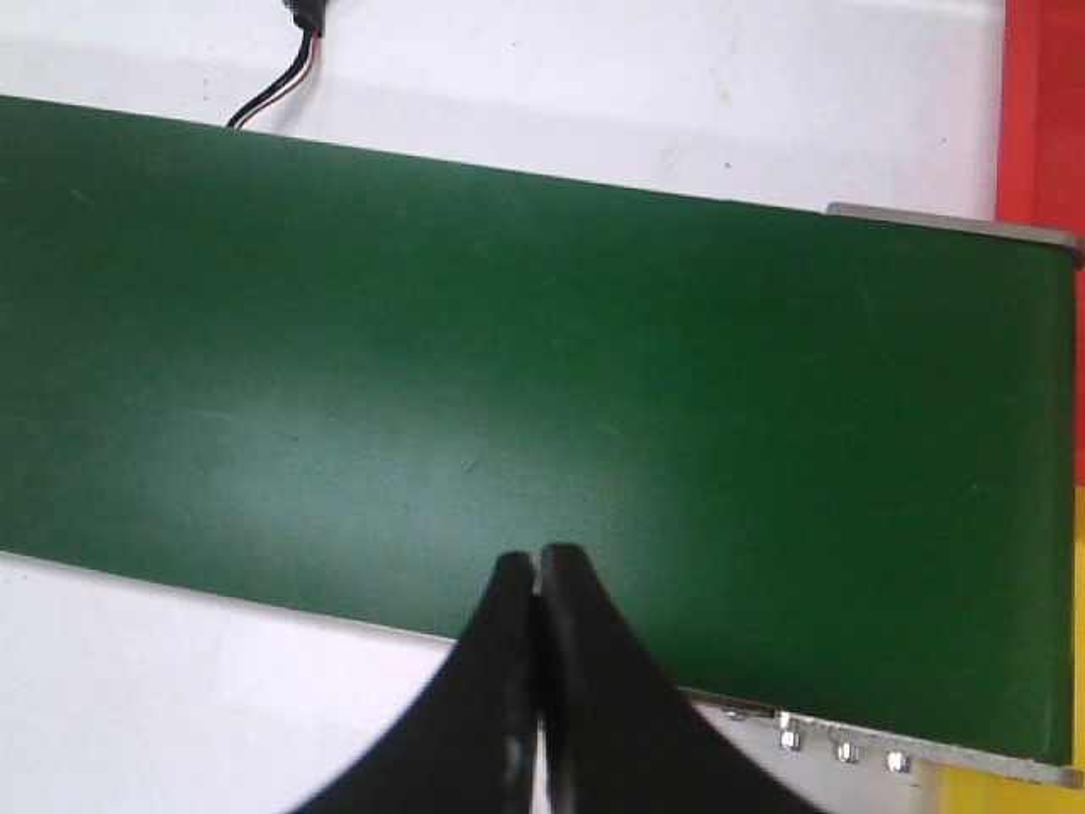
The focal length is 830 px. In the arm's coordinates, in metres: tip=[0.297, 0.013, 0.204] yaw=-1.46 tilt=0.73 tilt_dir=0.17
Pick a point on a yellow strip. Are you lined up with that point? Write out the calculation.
Yellow strip: pixel (977, 787)
Going straight down, the gripper lands at: (580, 665)
Gap right in the picture ≈ 0.120 m
Gap up in the picture ≈ -0.034 m
Picture right, in the arm's axes = (cos(yaw), sin(yaw)) = (cos(-1.46), sin(-1.46)) = (0.111, -0.994)
Picture up, in the arm's axes = (-sin(yaw), cos(yaw)) = (0.994, 0.111)
Move = gap right × picture right + gap up × picture up = 0.120 × (0.111, -0.994) + (-0.034) × (0.994, 0.111) = (-0.020, -0.123) m
New position = tip + move = (0.297, 0.013) + (-0.020, -0.123) = (0.277, -0.110) m
Distance to move = √((-0.020)² + (-0.123)²) = 0.125 m
Lined up (within 0.02 m)? 0.125 ≥ 0.02, so no
